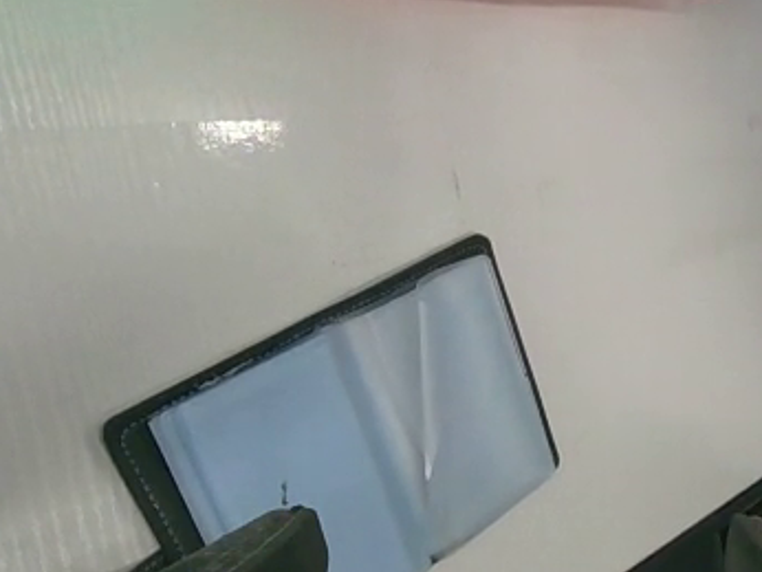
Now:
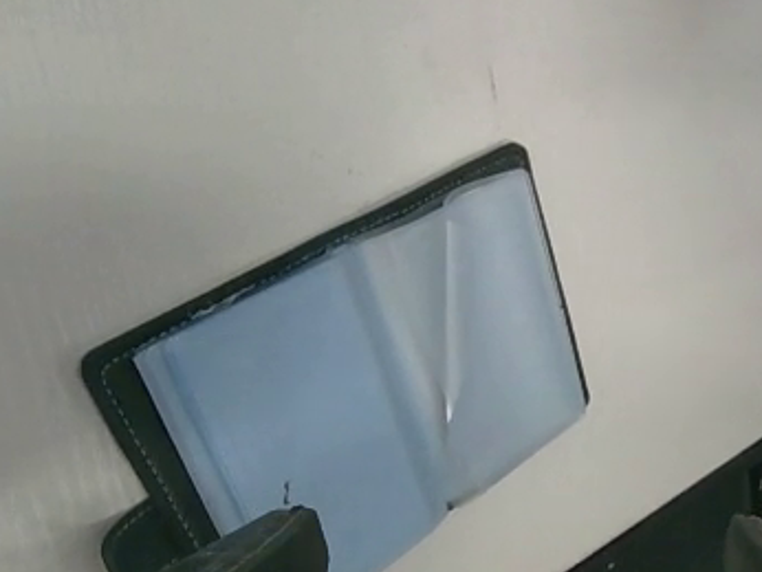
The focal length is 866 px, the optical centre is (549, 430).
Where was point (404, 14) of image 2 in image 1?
[377, 129]
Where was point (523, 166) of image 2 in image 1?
[486, 253]
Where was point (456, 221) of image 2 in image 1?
[428, 301]
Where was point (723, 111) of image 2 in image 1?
[668, 202]
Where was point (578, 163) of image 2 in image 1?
[537, 251]
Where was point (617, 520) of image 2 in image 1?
out of view
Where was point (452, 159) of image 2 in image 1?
[423, 249]
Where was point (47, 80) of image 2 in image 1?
[78, 192]
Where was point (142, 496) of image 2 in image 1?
[154, 547]
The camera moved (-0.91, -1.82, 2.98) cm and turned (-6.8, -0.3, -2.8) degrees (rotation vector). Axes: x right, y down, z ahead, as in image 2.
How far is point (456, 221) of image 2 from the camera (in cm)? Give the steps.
Match in image 1: (428, 301)
Lens distortion: small
With the camera's turn undone = (428, 301) rotated by (6.8, 0.3, 2.8) degrees = (439, 188)
Shift in y = 188 − 221 = -33 px
Pixels from centre = 188 − 430 = -242 px
Depth = (focal length × move down − pixels from centre × move ahead) / shift = (866 × (-1.82) − (-242) × 2.98) / (-33) = (-1576.12 − (-721.16)) / (-33) = -854.96 / (-33) = 25.9 cm
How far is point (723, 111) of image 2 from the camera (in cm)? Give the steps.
Match in image 1: (668, 202)
Lens distortion: small
With the camera's turn undone = (668, 202) rotated by (6.8, 0.3, 2.8) degrees = (691, 94)
Shift in x = 691 − 723 = -32 px
Pixels from centre = 691 − 549 = 142 px
Depth = (focal length × move right − pixels from centre × move ahead) / shift = (866 × (-0.91) − 142 × 2.98) / (-32) = (-788.06 − 423.16) / (-32) = -1211.22 / (-32) = 37.9 cm
